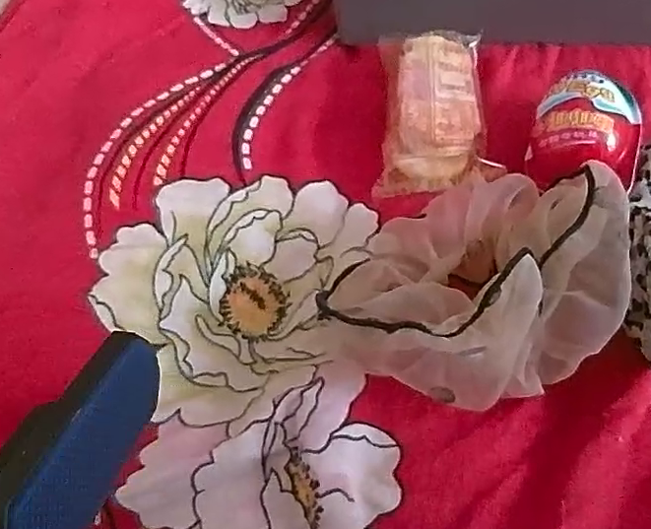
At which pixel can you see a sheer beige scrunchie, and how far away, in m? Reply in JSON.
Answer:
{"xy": [496, 285], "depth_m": 0.176}

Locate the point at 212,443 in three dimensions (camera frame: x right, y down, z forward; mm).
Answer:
(-39, 61, 197)

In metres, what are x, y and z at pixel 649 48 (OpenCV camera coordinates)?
(0.182, -0.118, 0.292)

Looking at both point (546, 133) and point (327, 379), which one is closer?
point (327, 379)

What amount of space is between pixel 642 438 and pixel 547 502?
0.128 ft

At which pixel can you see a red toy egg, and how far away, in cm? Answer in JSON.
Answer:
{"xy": [585, 122], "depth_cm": 22.3}

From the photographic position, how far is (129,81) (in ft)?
0.969

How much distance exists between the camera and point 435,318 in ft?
0.608

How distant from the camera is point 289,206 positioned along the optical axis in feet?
0.873

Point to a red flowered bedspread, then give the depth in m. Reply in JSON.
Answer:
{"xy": [526, 521], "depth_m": 0.174}

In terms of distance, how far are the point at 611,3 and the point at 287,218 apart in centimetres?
20.6

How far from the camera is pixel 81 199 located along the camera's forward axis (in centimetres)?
24.9

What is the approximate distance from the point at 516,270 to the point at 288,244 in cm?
10.9

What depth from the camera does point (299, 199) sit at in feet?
0.878

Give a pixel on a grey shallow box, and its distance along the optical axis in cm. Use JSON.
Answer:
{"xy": [575, 14], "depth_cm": 28.7}

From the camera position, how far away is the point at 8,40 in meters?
0.328

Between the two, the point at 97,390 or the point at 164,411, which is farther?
the point at 164,411

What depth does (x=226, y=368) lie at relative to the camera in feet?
0.751

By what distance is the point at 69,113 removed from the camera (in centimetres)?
28.3

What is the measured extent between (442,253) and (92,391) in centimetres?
14.0

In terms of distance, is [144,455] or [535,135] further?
[535,135]
